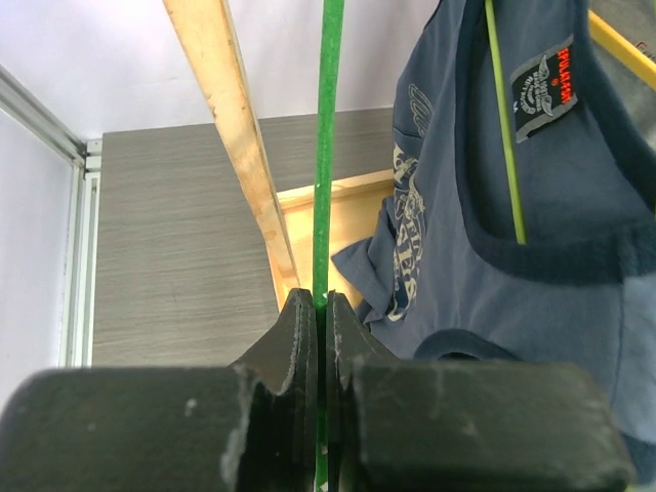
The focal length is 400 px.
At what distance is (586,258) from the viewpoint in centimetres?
13.7

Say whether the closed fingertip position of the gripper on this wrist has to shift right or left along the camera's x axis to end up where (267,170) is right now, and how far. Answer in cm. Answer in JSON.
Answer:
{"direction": "left", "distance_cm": 3.1}

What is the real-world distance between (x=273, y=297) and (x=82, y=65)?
397 mm

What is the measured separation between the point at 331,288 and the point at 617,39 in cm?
41.8

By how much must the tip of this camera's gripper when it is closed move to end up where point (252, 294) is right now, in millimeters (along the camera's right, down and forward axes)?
(-107, 49, 434)

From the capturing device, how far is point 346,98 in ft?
2.131

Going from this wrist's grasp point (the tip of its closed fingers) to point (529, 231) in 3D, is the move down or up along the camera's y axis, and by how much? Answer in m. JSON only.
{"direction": "up", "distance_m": 0.027}

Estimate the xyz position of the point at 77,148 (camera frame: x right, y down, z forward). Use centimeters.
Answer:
(-41.5, -16.5, 65.7)

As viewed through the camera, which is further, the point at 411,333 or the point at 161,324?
the point at 161,324

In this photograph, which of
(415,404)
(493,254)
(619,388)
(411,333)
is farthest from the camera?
(411,333)

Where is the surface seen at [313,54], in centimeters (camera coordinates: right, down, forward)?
(-2.2, -26.5, 54.9)

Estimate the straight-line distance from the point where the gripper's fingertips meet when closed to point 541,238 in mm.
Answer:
118

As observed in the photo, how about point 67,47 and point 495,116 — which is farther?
point 67,47

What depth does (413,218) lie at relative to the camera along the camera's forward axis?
42.3 cm

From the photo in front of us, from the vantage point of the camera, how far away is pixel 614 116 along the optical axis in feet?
0.516

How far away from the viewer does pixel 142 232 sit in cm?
60.7

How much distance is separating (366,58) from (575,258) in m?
0.506

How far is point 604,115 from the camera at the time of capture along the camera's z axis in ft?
0.531

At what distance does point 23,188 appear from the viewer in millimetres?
556

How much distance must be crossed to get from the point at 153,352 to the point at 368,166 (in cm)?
42.3

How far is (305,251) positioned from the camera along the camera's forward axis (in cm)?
59.7

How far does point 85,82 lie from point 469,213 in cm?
55.6

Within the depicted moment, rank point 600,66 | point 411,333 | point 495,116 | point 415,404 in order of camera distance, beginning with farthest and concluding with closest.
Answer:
point 411,333, point 495,116, point 600,66, point 415,404

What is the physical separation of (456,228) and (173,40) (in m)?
0.435

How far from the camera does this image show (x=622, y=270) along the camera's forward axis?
0.403 feet

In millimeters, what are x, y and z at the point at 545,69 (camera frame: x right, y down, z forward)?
(107, -88, 197)

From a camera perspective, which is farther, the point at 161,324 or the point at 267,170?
the point at 161,324
